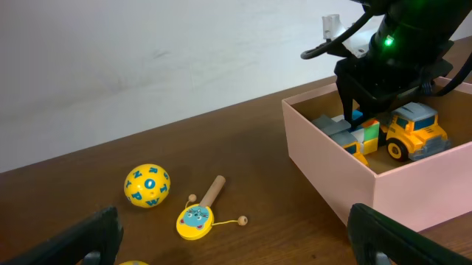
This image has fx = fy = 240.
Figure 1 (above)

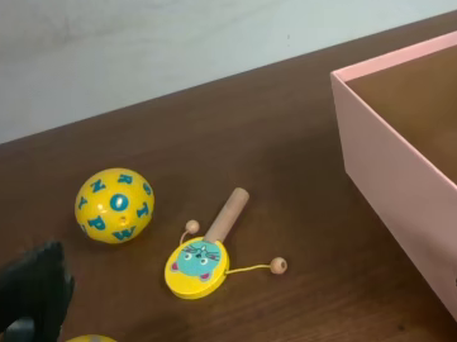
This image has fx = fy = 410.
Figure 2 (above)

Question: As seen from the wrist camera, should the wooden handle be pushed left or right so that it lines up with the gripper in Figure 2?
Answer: right

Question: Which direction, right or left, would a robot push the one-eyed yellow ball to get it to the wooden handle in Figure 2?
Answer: right

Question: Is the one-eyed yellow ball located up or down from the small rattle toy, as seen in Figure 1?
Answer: up

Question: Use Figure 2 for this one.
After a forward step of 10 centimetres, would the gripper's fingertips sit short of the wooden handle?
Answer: yes

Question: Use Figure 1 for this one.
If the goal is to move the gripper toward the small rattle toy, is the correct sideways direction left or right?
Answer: left

